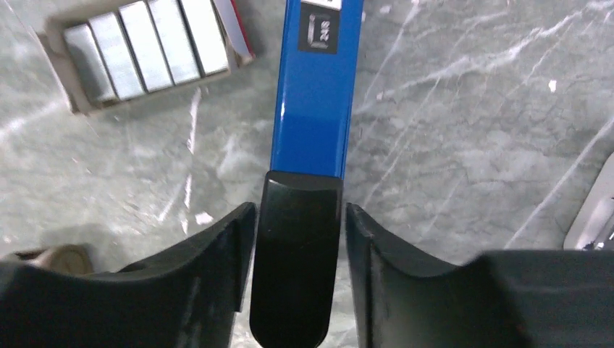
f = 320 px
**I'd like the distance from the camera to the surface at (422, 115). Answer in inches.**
Roughly 5.8in.

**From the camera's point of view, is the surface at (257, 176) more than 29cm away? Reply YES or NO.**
NO.

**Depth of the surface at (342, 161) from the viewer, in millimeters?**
Roughly 104mm.

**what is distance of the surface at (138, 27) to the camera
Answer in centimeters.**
Roughly 13.4cm.

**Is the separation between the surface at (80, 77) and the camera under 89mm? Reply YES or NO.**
NO.

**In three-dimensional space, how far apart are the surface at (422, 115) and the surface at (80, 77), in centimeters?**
Roughly 15.5cm.

